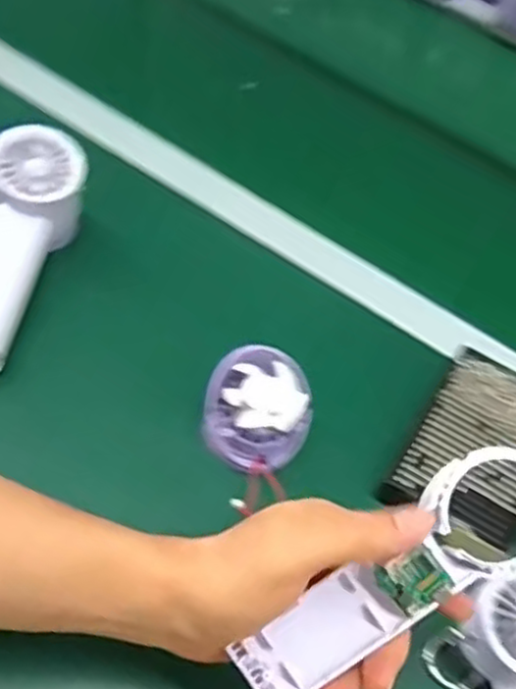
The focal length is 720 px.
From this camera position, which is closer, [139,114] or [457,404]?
[457,404]

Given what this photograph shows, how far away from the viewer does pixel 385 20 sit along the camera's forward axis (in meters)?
1.105

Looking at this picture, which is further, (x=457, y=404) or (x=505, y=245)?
(x=505, y=245)

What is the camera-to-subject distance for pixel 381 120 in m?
1.243

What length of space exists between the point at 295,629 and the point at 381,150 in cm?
104.1

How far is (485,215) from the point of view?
1.276 m

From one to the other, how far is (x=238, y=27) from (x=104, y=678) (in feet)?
3.323

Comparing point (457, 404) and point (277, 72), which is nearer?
point (457, 404)

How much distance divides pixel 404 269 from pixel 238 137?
363 millimetres

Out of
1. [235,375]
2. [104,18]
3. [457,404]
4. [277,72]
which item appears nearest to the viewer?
[235,375]

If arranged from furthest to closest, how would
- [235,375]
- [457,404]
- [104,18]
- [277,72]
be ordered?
1. [277,72]
2. [104,18]
3. [457,404]
4. [235,375]

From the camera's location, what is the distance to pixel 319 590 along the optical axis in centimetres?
35.0

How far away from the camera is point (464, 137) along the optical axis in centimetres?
122.7

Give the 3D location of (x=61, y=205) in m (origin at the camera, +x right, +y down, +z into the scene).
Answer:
(-0.140, -0.094, 0.523)

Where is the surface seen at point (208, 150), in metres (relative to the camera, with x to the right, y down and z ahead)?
(-0.088, -0.308, 1.264)

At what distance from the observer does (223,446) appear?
0.453 meters

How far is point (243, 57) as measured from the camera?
47.17 inches

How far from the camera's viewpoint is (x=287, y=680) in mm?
329

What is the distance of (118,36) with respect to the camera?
111.4 centimetres

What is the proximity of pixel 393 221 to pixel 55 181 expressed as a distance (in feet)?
2.882

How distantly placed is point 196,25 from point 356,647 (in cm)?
105.2

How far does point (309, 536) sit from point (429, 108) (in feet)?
3.382

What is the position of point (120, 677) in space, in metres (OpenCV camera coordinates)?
(-0.082, 0.199, 0.402)
